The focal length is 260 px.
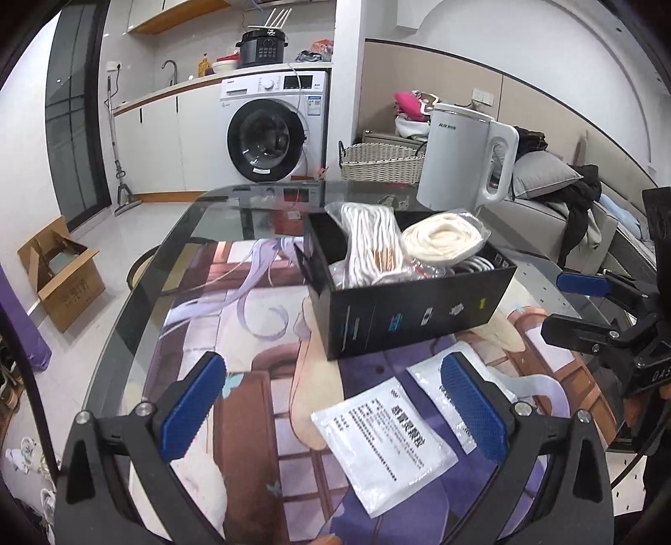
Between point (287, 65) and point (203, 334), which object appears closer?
point (203, 334)

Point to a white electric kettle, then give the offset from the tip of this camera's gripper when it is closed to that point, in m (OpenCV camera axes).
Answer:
(465, 160), offset (0.251, -0.260, 0.276)

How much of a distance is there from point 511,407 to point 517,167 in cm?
157.9

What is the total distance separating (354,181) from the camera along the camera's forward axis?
0.600 meters

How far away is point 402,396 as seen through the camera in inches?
6.70

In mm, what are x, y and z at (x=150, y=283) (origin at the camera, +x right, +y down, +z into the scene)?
(-227, 6, 261)

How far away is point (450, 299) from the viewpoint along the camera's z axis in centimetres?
19.0

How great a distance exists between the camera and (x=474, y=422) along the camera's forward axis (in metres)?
0.072

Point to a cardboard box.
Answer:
(59, 268)

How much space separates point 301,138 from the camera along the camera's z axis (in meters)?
1.133

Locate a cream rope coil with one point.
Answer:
(444, 241)

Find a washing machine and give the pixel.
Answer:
[273,130]

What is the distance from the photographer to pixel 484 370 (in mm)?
187

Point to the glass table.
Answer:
(235,209)

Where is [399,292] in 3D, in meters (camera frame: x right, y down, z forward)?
(0.044, 0.009, 0.168)

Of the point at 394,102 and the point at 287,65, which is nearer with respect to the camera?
the point at 287,65

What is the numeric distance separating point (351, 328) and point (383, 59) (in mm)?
1957

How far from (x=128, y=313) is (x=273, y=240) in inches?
8.36

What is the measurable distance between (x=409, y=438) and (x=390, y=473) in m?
0.029

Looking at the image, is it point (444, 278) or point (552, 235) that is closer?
point (444, 278)

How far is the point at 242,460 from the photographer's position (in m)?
0.127

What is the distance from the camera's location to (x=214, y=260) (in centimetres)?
30.0

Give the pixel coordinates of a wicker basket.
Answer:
[378, 161]
